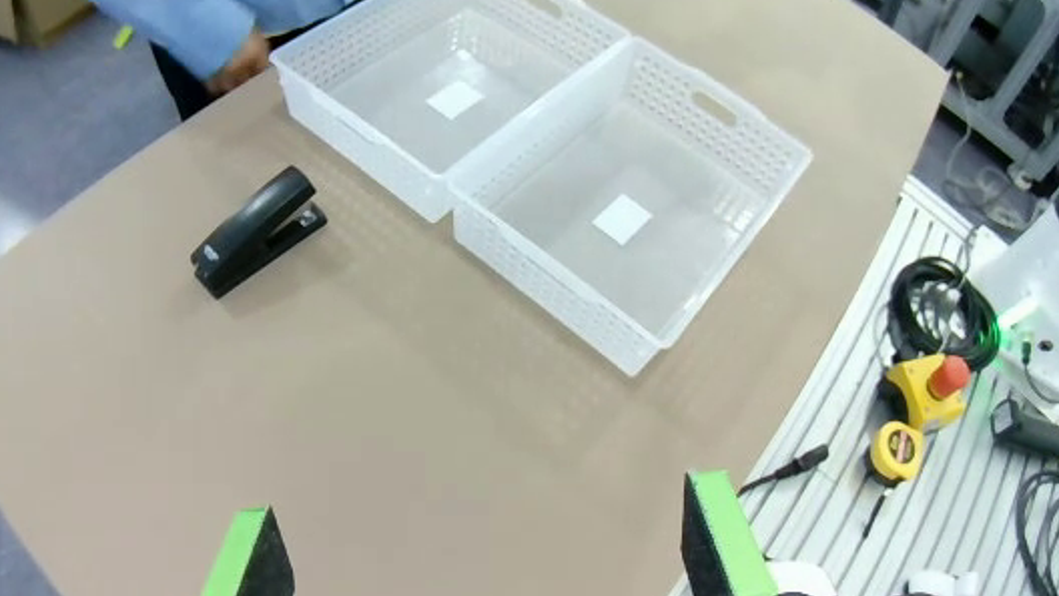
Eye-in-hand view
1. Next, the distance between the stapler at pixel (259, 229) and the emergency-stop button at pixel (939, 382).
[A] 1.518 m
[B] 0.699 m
B
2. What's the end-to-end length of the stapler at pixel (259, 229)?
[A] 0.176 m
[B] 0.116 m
B
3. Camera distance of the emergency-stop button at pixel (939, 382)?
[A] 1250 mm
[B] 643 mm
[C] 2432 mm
B
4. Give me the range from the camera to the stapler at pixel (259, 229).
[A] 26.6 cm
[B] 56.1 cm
B
